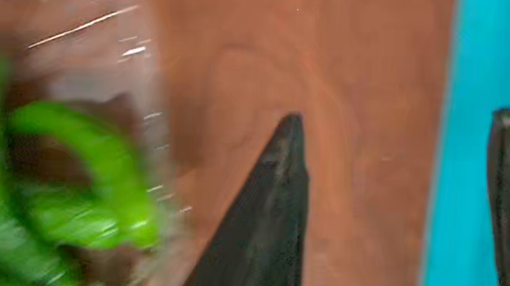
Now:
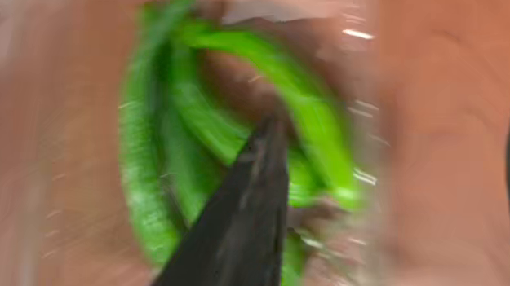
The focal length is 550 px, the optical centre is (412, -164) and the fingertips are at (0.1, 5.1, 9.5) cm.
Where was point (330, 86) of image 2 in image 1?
[125, 131]
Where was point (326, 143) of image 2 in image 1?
[120, 180]
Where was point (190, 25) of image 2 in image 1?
out of view
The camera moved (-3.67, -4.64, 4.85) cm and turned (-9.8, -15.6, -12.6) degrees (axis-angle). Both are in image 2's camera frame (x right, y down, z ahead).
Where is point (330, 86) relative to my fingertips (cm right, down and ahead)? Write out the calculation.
Match in image 1: (125, 131)
Lens distortion: small
With the camera's turn undone = (125, 131) rotated by (9.8, 15.6, 12.6) degrees = (268, -46)
Parallax in y = -46 - 86 = -132 px
Pixels from centre = -46 - (-164) = 118 px
Depth = (focal length * move down - pixels from centre * move ahead) / parallax = (550 * (-4.64) - 118 * 4.85) / (-132) = (-2552 - 572.3) / (-132) = -3124.3 / (-132) = 23.7 cm
Right of the camera: about -3.5 cm
Down from the camera: about 10.0 cm
Offset = (right, down, depth) - fingertips = (-3.5, 10.0, 23.7) - (0.1, 5.1, 9.5) = (-3.6, 4.9, 14.2) cm
Between the fingers? no
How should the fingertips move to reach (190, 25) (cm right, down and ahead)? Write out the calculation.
Match in image 1: out of view, so can't triangulate
Depth by eye: about 23.3 cm
Right of the camera: about -9.4 cm
Down from the camera: about 7.5 cm
Offset = (right, down, depth) - fingertips = (-9.4, 7.5, 23.3) - (0.1, 5.1, 9.5) = (-9.5, 2.4, 13.8) cm
Between the fingers? no
